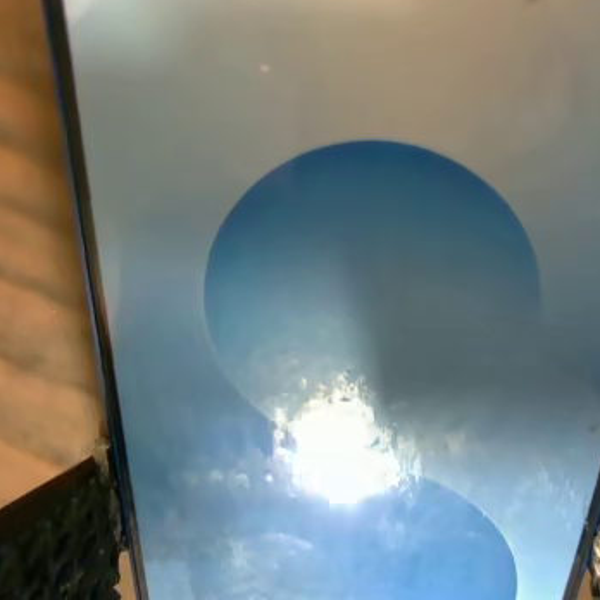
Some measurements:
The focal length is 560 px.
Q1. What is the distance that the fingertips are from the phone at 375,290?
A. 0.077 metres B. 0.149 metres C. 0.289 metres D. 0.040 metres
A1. D

